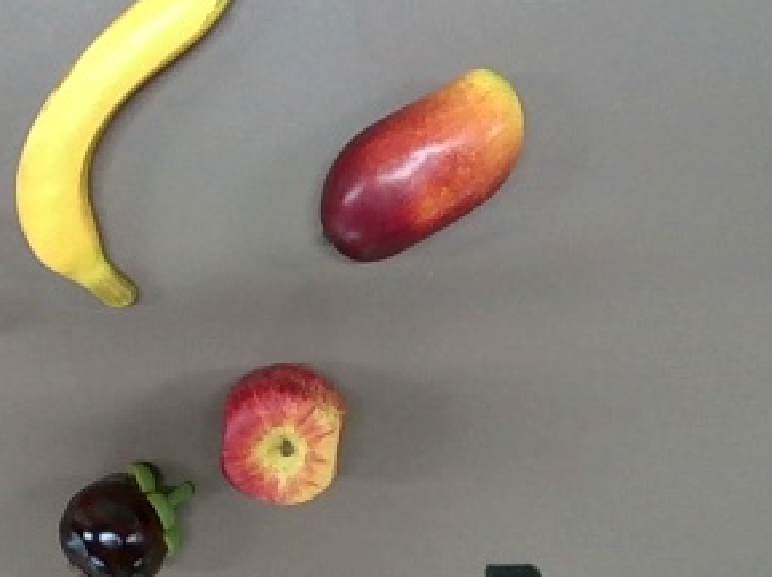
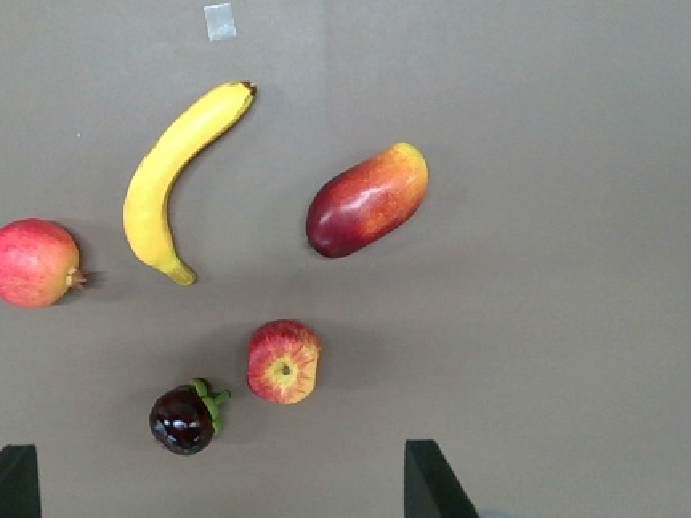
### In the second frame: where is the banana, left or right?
Left.

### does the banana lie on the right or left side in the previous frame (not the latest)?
Left.

